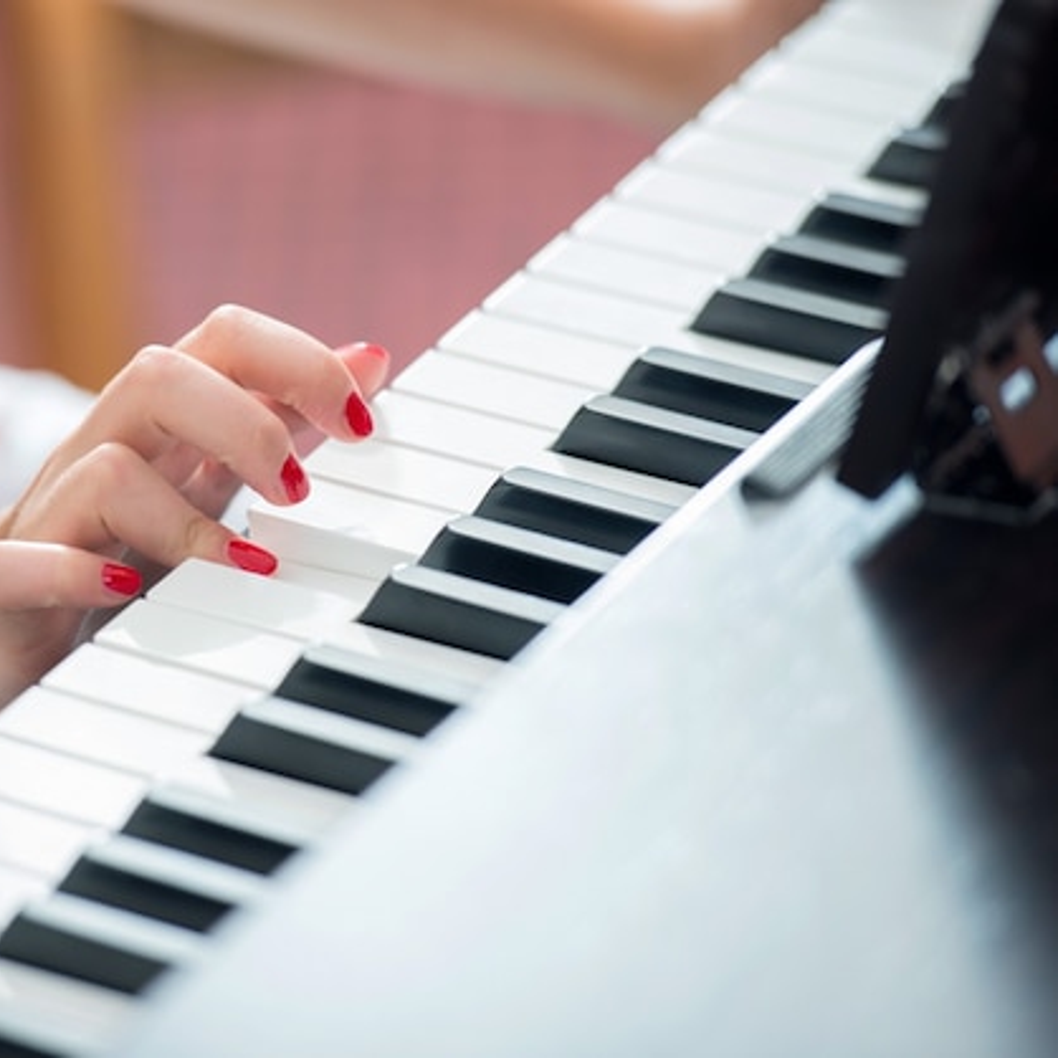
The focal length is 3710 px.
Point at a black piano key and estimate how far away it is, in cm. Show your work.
Location: (651, 441)
Edge pixels: (565, 429), (747, 446)
Size in pixels = sqrt((747 - 565)^2 + (446 - 429)^2) = 183 px
Real size: about 7.0 cm
Depth = focal length * real size / size in pixels = 3710 * 7.0 / 183 = 141.9 cm
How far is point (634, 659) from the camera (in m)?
1.256
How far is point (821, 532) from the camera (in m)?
1.319
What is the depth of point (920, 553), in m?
1.309
